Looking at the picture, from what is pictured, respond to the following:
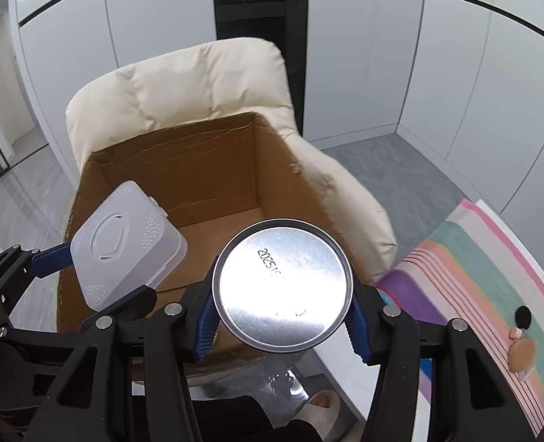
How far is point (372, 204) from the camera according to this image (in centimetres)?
35.7

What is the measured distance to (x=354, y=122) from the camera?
1248mm

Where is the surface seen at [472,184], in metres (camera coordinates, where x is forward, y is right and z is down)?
(0.987, 1.106, -0.173)

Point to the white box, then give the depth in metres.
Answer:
(125, 243), 0.130 metres

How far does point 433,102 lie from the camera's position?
3.417ft

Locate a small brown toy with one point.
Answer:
(520, 352)

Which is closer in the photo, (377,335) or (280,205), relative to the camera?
(377,335)

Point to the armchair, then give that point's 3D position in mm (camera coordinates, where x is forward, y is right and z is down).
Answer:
(200, 81), at (449, -159, -299)

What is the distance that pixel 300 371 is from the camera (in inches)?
25.44

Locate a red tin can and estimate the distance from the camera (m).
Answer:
(283, 287), 0.092 m

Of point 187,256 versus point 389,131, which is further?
point 389,131

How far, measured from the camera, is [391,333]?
0.219 ft

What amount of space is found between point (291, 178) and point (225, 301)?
0.690 ft

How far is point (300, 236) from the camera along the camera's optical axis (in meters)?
0.099

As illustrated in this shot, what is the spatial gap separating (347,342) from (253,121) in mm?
352

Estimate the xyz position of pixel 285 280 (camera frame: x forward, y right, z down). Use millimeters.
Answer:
(93, 5, 23)

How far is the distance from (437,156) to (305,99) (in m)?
0.877

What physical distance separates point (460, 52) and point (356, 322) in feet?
4.612

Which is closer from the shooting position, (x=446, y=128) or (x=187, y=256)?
(x=187, y=256)

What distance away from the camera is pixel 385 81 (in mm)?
1082

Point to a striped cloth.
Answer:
(487, 263)

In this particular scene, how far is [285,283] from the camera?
92mm
